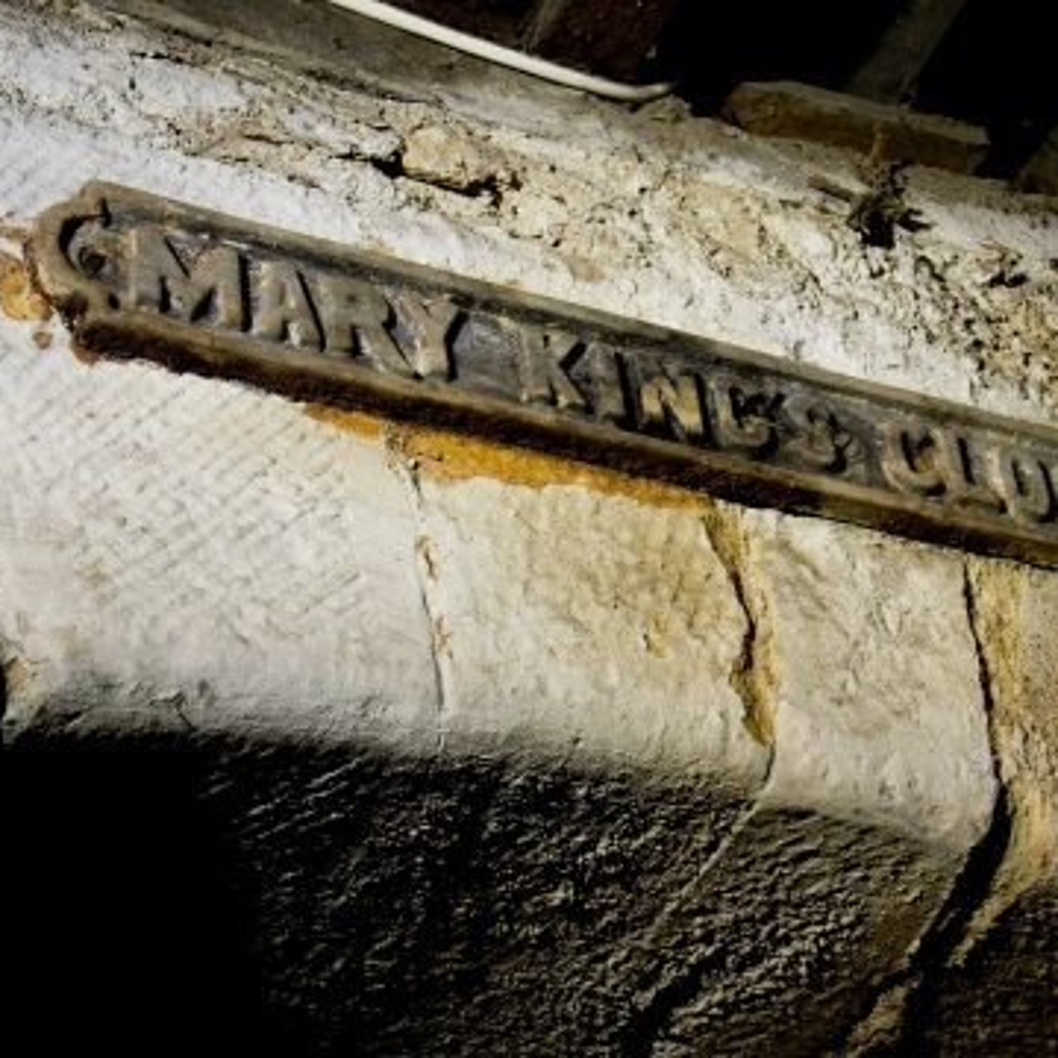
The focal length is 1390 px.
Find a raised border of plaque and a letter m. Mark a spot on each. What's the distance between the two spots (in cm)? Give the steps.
Raised border of plaque: pixel (609, 395), depth ≈ 83.5 cm
Letter m: pixel (183, 283), depth ≈ 76.7 cm
Gap across the image ≈ 23.7 cm
Depth gap = 83.5 − 76.7 = 6.8 cm
Total distance = √(gap across the image² + depth gap²) = √(23.7² + 6.8²) = 24.7 cm
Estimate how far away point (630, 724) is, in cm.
72.8
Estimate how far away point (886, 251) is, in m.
1.042
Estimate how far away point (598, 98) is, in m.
1.044
